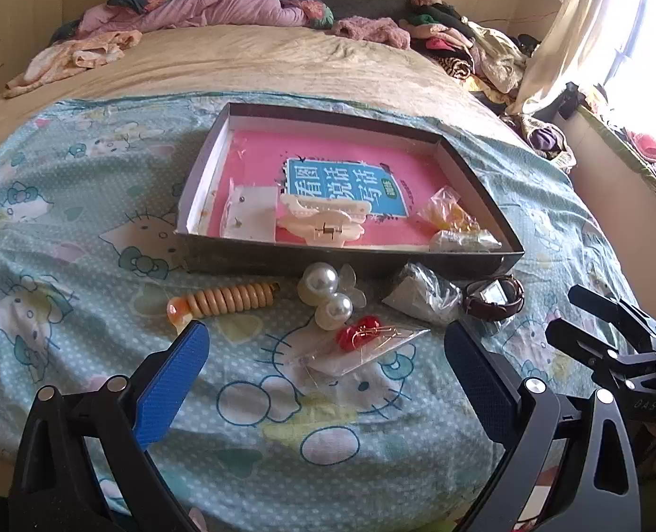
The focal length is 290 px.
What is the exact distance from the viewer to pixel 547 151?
1166 mm

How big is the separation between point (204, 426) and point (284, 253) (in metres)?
0.119

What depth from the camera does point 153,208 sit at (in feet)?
0.731

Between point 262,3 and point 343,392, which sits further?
point 262,3

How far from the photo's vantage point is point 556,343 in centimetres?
13.1

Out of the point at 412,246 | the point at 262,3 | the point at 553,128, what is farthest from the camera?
the point at 553,128

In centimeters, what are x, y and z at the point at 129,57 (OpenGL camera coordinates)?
(-58.2, 59.4, -52.8)

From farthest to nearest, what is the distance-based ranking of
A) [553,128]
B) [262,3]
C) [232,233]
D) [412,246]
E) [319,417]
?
[553,128]
[262,3]
[412,246]
[232,233]
[319,417]

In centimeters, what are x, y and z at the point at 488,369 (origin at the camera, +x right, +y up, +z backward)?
(5.0, -3.3, -7.7)

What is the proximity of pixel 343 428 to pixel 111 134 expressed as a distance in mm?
410

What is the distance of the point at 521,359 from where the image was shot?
0.696 feet

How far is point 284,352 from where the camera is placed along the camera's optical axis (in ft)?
0.591

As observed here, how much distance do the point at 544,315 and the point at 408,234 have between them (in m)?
0.183

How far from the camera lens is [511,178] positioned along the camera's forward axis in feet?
1.262

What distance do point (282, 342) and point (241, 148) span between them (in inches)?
8.84

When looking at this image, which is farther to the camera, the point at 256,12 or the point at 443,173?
the point at 256,12

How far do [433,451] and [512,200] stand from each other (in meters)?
0.365

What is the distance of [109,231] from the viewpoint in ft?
0.637

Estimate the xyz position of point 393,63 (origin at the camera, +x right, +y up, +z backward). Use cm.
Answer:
(23.9, 72.0, -84.0)

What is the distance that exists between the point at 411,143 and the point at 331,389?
1.104 feet

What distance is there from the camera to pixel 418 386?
183mm

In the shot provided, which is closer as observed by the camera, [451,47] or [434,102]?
[434,102]

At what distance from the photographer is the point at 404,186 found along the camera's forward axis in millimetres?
311
